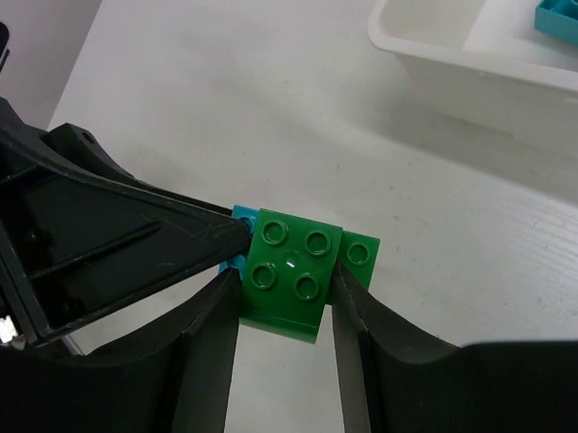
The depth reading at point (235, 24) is three hundred sixty-three millimetres.
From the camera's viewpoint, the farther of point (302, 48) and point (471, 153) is point (302, 48).
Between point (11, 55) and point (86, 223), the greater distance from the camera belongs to point (11, 55).
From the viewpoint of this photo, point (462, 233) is two hundred twenty-nine millimetres away.
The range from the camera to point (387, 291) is two hundred forty-six millimetres.
